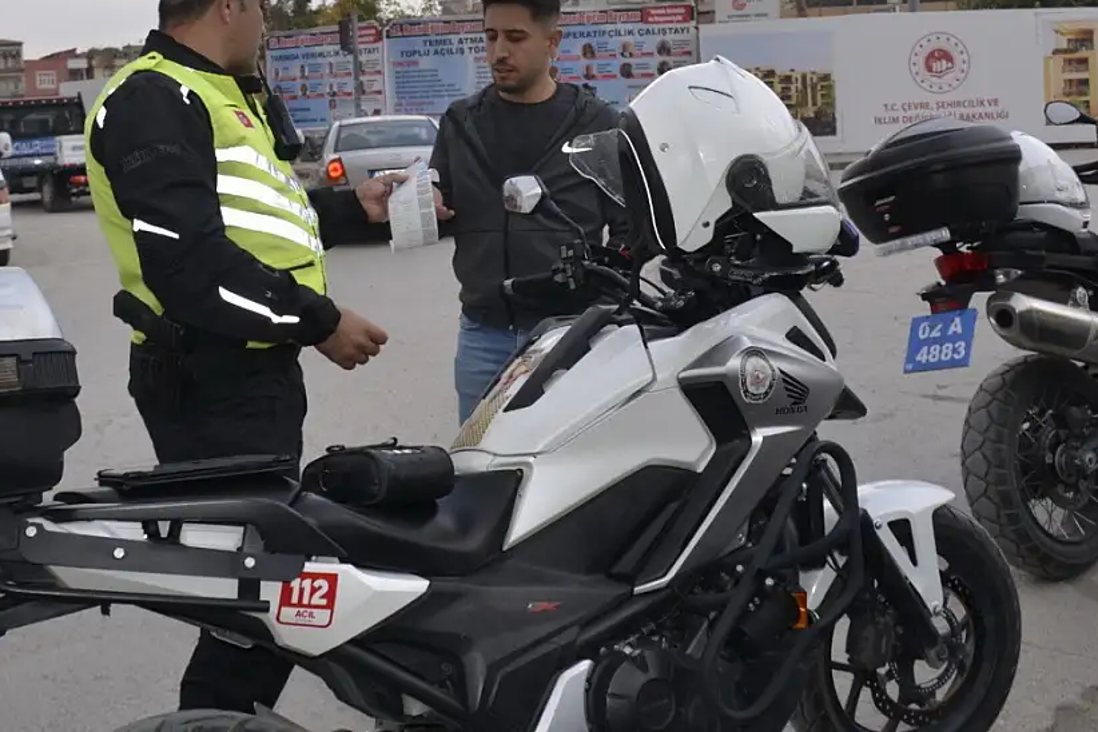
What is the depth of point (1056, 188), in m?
4.691
